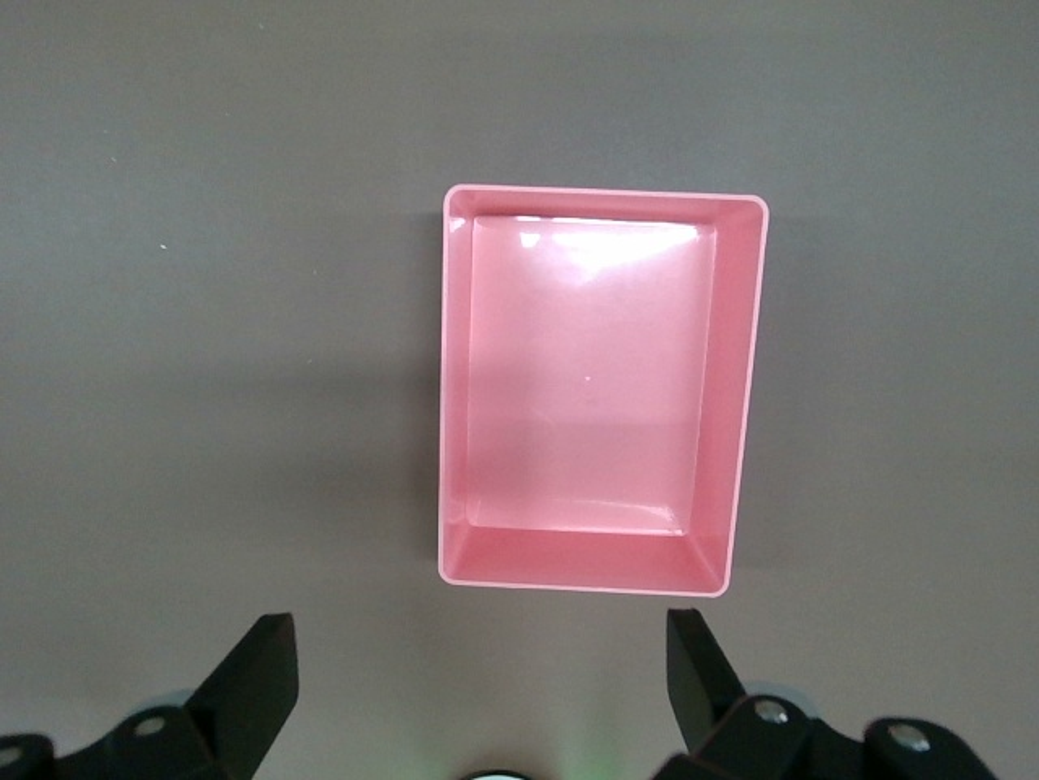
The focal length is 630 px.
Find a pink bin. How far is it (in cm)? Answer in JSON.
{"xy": [601, 307], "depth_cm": 57.6}
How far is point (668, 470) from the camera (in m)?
0.602
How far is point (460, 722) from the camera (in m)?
0.659
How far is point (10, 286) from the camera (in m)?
0.591
